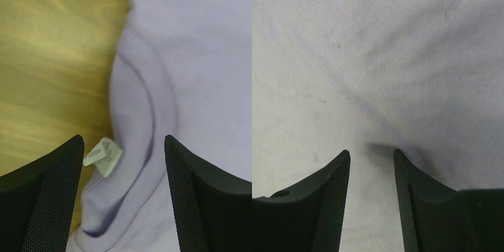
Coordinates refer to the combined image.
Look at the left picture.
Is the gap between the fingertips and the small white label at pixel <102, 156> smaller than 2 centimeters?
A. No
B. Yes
A.
